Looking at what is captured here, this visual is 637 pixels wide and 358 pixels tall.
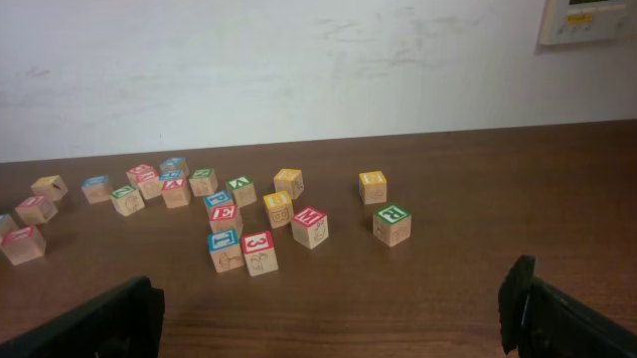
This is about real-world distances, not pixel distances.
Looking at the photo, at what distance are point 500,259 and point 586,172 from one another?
24.4 centimetres

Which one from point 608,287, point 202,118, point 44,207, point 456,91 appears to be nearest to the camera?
point 608,287

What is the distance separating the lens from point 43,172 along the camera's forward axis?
2.033ft

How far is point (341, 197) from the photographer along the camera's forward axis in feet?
1.47

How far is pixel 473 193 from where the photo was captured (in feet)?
1.40

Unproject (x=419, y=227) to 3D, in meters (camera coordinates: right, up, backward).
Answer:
(0.116, -0.056, -0.378)

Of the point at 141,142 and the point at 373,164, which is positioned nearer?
the point at 373,164

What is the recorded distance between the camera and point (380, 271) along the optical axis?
0.33 m

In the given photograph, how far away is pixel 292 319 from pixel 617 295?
11.00 inches

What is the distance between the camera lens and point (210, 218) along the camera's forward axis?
0.38 m

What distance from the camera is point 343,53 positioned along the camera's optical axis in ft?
1.80

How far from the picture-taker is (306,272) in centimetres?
33.4

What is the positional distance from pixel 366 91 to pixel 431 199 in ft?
0.81

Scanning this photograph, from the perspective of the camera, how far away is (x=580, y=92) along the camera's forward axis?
1.863 ft

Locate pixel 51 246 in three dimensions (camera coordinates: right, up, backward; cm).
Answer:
(-34.0, -8.7, -40.9)

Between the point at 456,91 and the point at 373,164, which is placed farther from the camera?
the point at 456,91

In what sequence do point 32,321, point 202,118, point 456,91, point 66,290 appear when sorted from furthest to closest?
point 202,118 > point 456,91 > point 66,290 > point 32,321

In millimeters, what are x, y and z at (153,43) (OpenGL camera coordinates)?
(-283, 232, -552)

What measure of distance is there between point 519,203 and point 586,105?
332 mm

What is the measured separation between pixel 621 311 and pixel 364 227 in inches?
9.12

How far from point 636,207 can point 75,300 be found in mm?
621

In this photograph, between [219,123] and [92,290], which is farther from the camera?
[219,123]

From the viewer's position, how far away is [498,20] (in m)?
0.51
